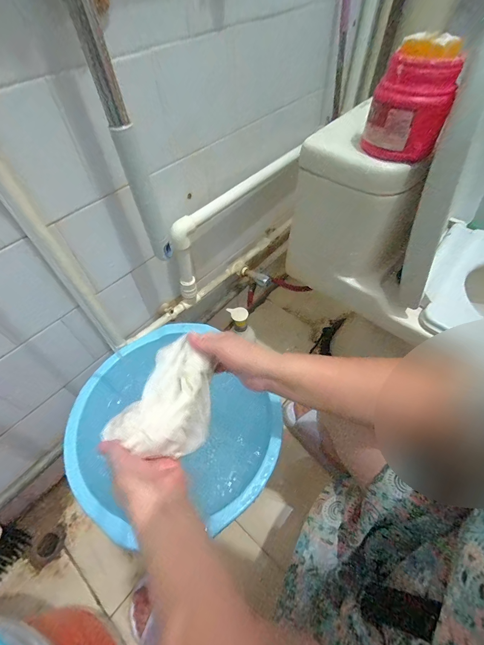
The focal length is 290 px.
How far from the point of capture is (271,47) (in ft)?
2.401

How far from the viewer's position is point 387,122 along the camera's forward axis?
0.405 meters

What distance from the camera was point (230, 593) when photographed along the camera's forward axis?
0.855 ft

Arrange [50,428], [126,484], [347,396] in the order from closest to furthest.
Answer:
1. [126,484]
2. [347,396]
3. [50,428]

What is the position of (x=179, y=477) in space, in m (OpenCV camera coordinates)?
(-0.070, 0.174, 0.329)

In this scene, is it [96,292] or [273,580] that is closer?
[96,292]

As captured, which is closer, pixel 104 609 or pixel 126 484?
pixel 126 484

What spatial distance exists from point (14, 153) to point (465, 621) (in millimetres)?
627

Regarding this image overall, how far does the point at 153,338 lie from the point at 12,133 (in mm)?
363

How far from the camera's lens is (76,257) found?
477 millimetres

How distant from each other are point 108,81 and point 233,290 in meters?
0.550

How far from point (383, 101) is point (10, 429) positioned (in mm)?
810

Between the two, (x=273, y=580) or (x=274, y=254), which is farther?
(x=274, y=254)

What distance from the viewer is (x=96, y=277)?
0.521 metres

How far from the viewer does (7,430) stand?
0.542m

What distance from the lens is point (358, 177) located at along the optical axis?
44.4cm

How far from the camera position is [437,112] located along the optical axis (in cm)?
40.0

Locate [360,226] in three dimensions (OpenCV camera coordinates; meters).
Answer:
(0.210, -0.171, 0.519)

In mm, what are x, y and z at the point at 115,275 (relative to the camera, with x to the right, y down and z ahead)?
(-238, -89, 553)

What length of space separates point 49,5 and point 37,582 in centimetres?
99.8

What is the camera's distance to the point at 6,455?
56.3 cm

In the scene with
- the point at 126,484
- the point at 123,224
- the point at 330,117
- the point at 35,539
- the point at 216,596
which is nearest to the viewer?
the point at 216,596

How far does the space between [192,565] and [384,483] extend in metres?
0.258
